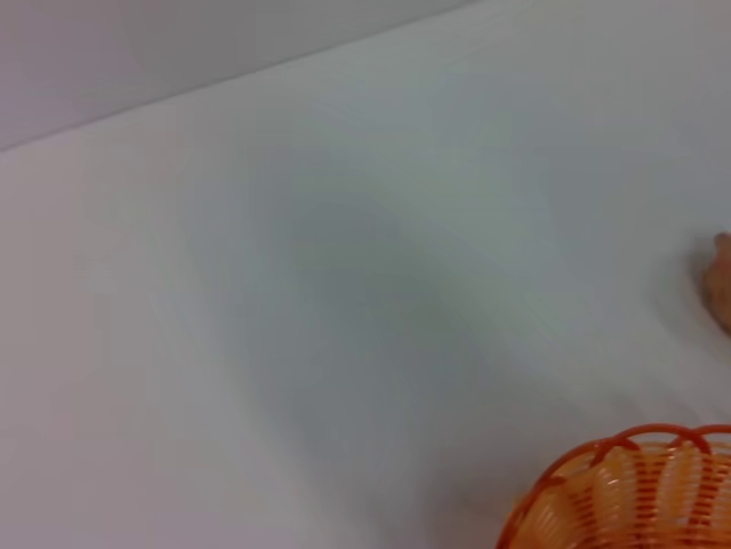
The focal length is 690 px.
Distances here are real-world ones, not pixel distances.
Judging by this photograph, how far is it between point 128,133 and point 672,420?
0.280 meters

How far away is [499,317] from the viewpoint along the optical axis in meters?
0.320

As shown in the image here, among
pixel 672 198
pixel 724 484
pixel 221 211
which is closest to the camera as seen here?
pixel 724 484

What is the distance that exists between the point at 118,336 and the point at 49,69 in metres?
0.121

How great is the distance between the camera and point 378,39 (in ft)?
1.320

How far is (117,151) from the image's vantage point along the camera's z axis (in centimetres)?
32.1

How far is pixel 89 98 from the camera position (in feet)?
1.048

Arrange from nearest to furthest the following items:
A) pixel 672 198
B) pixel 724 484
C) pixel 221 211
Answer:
pixel 724 484, pixel 221 211, pixel 672 198

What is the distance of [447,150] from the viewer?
36.8 cm

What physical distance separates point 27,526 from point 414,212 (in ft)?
0.685

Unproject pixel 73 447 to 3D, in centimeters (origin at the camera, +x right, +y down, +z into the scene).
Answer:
(-10.1, 6.1, 25.0)

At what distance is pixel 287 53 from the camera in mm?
373

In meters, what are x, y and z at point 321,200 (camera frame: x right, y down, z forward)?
(-0.017, -0.037, 0.332)

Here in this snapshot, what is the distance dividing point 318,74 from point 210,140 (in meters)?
0.077

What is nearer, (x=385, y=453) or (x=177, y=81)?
(x=385, y=453)

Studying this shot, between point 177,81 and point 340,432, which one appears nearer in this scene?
point 340,432

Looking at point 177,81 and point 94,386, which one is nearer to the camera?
point 94,386

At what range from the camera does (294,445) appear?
0.267 meters

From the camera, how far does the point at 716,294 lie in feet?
1.108

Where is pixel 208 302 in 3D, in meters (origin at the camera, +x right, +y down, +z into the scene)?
(-0.062, 0.010, 0.291)

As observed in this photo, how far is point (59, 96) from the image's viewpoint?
31.1 centimetres

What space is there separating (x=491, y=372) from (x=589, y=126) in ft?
0.592

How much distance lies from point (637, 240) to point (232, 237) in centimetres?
20.9
